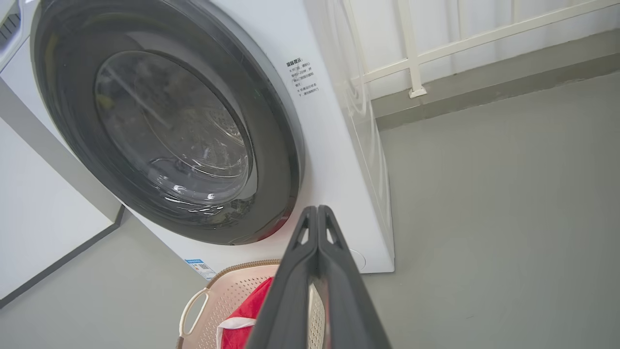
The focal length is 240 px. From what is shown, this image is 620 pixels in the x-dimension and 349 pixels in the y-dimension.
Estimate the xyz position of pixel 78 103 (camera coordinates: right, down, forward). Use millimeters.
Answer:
(-380, -115, 371)

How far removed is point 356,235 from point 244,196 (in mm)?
216

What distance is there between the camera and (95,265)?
1.131 metres

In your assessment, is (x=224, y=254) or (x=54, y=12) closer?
(x=54, y=12)

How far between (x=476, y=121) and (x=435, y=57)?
29.9 centimetres

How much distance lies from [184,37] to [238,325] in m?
0.437

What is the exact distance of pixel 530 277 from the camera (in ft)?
1.267

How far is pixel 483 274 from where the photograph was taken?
42.3 cm

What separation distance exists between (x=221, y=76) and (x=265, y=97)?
6.0 centimetres

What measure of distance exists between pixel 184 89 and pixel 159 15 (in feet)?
0.400

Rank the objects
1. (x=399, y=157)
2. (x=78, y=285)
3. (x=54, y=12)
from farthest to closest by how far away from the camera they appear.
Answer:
(x=78, y=285) → (x=399, y=157) → (x=54, y=12)

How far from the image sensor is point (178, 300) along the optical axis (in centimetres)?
70.8

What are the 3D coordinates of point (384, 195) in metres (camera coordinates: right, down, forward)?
(0.164, 0.048, 0.523)

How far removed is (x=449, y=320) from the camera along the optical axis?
386mm

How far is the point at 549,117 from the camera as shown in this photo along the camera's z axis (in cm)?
71.1

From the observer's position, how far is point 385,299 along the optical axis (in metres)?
0.459

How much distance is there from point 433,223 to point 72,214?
180.8cm

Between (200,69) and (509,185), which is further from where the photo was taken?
(509,185)

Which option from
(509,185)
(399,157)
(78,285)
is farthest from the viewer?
(78,285)

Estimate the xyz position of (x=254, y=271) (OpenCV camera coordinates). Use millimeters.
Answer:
(-124, 219, 527)

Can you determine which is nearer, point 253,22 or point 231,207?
point 253,22

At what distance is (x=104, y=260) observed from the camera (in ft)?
3.734

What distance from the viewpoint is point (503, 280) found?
400 mm
